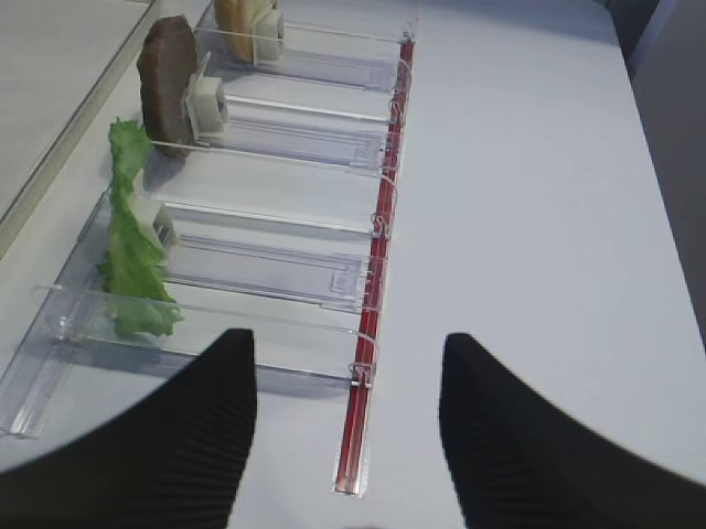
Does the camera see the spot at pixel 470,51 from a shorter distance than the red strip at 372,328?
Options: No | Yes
No
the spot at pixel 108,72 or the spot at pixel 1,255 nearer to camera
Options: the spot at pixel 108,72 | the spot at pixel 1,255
the spot at pixel 1,255
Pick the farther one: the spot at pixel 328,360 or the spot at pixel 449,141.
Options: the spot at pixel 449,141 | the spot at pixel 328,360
the spot at pixel 449,141
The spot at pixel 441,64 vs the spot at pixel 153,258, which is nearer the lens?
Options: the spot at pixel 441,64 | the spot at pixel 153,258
the spot at pixel 153,258
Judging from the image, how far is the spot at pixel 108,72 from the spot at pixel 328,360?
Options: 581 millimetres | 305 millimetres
305 millimetres
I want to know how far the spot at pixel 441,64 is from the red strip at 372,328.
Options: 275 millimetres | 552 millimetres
275 millimetres
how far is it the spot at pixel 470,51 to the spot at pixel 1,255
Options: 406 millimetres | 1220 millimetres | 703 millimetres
406 millimetres
